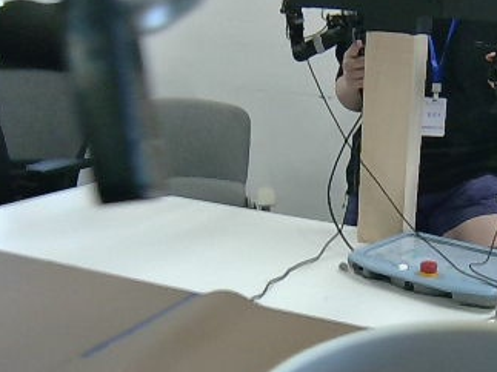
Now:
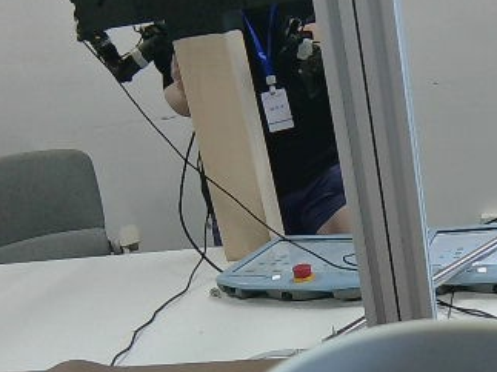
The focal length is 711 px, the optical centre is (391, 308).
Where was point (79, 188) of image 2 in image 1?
[233, 143]
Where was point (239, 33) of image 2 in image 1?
[426, 38]
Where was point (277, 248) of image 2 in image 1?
[407, 241]
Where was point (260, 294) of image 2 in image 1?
[384, 278]
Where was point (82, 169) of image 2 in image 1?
[240, 127]
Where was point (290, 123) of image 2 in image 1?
[440, 132]
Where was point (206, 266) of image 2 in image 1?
[340, 241]
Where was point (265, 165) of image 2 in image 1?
[415, 163]
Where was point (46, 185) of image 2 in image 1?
[206, 133]
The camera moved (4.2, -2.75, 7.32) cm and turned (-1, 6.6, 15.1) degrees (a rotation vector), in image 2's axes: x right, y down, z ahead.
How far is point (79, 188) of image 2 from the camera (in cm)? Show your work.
Same point in image 1: (233, 143)
Lens distortion: small
With the camera's turn undone = (233, 143) rotated by (1, -6.6, -15.1) degrees = (103, 184)
Shift in x = 103 - 79 = 24 px
Pixels from centre = 103 - 391 = -288 px
Depth = (focal length × move right - pixels from centre × move ahead) / shift = (711 × 4.2 - (-288) × 7.32) / 24 = (2986.2 - (-2108.16)) / 24 = 5094.36 / 24 = 212.3 cm
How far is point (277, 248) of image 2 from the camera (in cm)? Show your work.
Same point in image 1: (407, 241)
Lens distortion: small
With the camera's turn undone = (407, 241) rotated by (1, -6.6, -15.1) degrees = (306, 237)
Shift in x = 306 - 277 = 29 px
Pixels from centre = 306 - 391 = -85 px
Depth = (focal length × move right - pixels from centre × move ahead) / shift = (711 × 4.2 - (-85) × 7.32) / 29 = (2986.2 - (-622.2)) / 29 = 3608.4 / 29 = 124.4 cm
